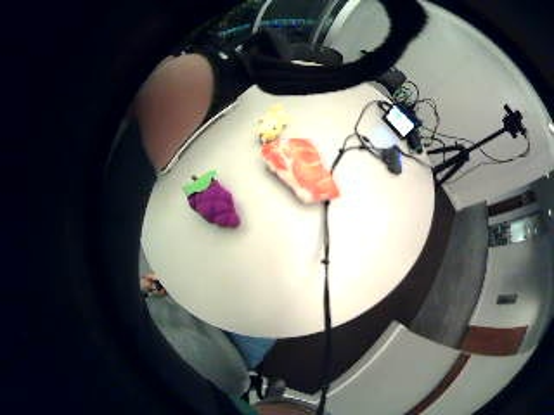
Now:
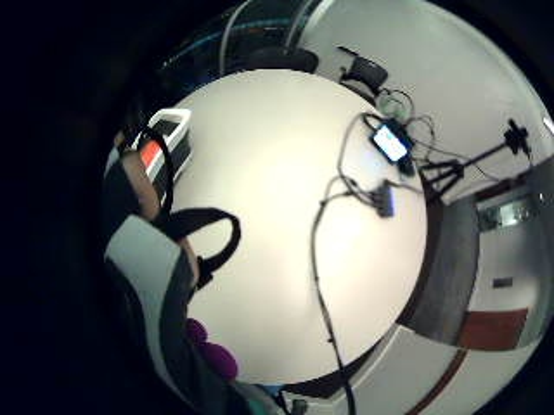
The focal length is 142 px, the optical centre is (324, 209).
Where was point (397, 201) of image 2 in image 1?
[405, 166]
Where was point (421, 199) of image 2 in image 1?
[428, 173]
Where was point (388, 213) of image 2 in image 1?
[397, 171]
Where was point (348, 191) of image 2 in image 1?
[362, 145]
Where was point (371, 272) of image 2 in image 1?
[381, 214]
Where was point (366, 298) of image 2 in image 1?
[375, 239]
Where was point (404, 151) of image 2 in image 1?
[411, 125]
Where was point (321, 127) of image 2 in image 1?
[342, 103]
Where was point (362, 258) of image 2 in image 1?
[373, 199]
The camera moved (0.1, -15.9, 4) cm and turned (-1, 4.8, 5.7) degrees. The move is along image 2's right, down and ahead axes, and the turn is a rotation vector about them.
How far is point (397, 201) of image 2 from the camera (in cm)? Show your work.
Match in image 1: (405, 166)
Lens distortion: too large to triangulate
Depth by eye ≈ 40.8 cm
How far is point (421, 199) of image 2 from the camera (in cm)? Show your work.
Match in image 1: (428, 173)
Lens distortion: too large to triangulate
Depth by eye ≈ 45.7 cm
